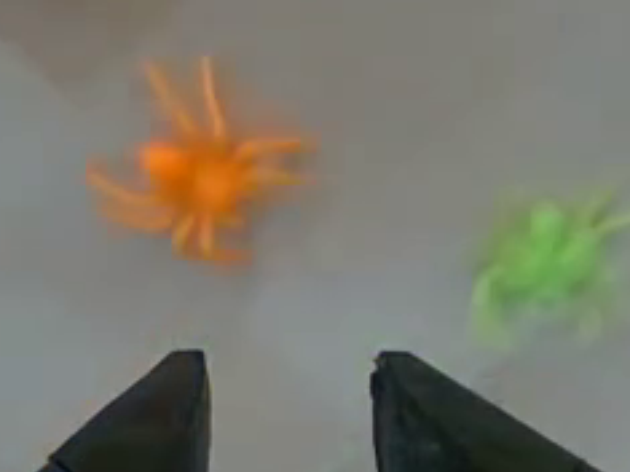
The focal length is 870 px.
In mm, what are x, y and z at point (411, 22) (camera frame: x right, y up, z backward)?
(13, 30, -126)

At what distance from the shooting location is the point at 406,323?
0.157 m

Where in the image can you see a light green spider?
[545,258]

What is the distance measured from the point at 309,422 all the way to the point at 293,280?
0.035 m

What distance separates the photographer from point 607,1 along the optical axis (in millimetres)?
128

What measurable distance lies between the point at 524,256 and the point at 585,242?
10 millimetres

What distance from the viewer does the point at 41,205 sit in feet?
0.437

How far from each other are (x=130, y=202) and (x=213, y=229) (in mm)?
14

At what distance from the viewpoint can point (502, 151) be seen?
0.140 meters

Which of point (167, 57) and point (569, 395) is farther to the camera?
point (569, 395)

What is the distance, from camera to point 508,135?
138 millimetres

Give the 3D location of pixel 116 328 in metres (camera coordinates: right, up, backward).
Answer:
(-0.035, -0.016, -0.149)

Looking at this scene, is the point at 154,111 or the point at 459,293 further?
the point at 459,293

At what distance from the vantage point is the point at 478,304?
0.156m

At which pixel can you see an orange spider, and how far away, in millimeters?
(199, 172), 134 millimeters

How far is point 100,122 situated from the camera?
5.01 inches

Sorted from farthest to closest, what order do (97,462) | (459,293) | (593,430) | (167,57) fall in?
(593,430), (459,293), (167,57), (97,462)

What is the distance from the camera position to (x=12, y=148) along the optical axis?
127mm

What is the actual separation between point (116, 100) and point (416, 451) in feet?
0.224
